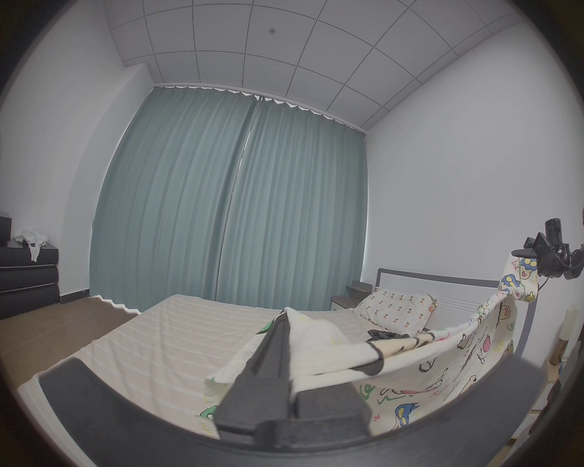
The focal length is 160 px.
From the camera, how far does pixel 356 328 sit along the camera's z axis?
0.997m

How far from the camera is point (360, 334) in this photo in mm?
914

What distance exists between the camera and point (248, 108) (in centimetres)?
164.4

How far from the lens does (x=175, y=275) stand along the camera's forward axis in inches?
50.11

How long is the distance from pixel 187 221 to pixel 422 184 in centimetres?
227.7

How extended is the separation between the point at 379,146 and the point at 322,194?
3.722 feet

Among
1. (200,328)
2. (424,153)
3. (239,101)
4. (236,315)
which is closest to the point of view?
(200,328)

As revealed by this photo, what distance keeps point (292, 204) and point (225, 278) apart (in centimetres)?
101.0

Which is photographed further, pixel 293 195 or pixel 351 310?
pixel 293 195

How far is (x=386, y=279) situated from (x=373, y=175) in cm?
136.0

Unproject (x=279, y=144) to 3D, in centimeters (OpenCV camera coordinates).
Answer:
(-13.4, -105.7, 171.3)

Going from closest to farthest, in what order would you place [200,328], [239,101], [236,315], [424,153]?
[200,328]
[236,315]
[424,153]
[239,101]

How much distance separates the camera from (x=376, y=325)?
3.429 feet

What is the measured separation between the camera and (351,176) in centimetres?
196.4

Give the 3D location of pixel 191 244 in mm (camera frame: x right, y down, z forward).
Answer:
(-947, 107, 1347)

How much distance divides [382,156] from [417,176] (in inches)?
27.71

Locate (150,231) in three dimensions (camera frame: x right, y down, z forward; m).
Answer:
(-1.394, -0.015, 1.236)

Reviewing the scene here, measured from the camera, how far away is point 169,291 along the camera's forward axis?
123.5cm

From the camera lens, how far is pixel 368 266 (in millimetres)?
1782

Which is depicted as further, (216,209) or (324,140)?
(324,140)

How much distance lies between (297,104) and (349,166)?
1148mm

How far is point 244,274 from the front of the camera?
4.833 ft
